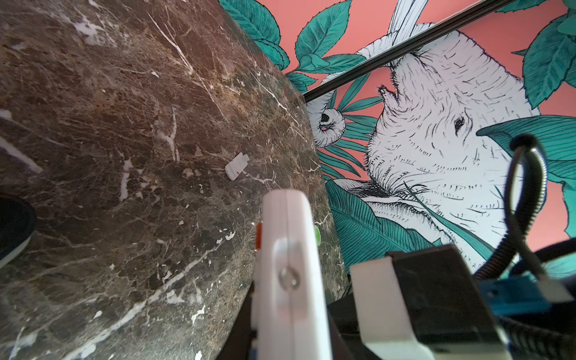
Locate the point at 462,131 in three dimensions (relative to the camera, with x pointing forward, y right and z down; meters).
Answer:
(0.660, 0.592, -0.127)

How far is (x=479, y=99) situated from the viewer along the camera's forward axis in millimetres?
647

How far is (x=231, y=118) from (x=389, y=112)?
656 millimetres

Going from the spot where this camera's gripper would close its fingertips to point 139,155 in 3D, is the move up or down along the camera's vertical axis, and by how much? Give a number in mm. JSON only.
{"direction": "up", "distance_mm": 69}

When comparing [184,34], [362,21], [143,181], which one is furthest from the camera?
[362,21]

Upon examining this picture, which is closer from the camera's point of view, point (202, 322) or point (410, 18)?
point (202, 322)

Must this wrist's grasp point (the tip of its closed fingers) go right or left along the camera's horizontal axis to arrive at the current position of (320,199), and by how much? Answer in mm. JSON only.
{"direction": "right", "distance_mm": 132}

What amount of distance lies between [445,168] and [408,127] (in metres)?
0.176

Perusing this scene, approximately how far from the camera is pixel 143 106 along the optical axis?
0.228m

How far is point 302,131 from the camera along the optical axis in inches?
28.17

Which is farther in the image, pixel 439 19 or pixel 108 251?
pixel 439 19

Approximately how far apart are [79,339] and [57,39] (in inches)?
8.97

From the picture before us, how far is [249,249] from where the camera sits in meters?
0.319

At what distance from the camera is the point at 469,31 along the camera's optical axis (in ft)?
2.214

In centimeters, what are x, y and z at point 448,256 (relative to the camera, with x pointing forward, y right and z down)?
(7.8, 6.4, 3.0)

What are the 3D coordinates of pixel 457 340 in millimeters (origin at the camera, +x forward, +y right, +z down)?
(67, 58, 51)

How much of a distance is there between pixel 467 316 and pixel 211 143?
30.7 centimetres

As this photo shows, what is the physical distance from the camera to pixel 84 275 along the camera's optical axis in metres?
0.153

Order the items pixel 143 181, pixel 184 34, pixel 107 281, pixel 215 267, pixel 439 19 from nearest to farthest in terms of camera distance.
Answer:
pixel 107 281
pixel 143 181
pixel 215 267
pixel 184 34
pixel 439 19

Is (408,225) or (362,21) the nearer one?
(362,21)

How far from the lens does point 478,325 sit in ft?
0.212

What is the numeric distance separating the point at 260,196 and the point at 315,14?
0.517 meters

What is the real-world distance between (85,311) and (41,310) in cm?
2.4

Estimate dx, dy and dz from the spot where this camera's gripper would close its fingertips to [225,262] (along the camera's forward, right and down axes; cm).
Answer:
(17.7, -7.6, 6.0)

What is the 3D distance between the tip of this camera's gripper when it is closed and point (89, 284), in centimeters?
16.0

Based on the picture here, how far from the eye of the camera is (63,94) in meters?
0.170

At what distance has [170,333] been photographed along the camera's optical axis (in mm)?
193
